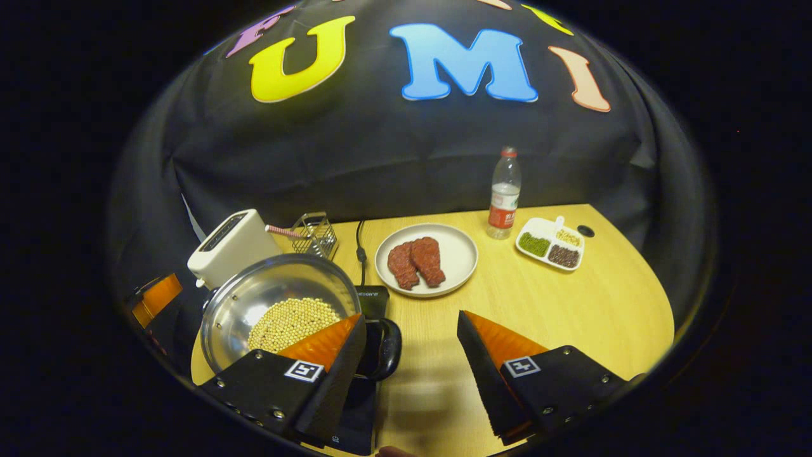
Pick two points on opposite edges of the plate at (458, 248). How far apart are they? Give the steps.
Actual size ≈ 20.8 cm
Opposite edges: (375, 260), (477, 260)
Apparent size = 477 - 375 = 102 px
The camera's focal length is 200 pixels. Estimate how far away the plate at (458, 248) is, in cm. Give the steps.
Depth = focal length · actual size / apparent size = 200 · 20.8 / 102 = 40.8 cm
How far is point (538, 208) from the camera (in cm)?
52.8
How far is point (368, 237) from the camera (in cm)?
51.1
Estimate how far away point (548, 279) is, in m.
0.327
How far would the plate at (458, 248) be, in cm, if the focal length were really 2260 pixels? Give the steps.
Depth = focal length · actual size / apparent size = 2260 · 20.8 / 102 = 460.9 cm
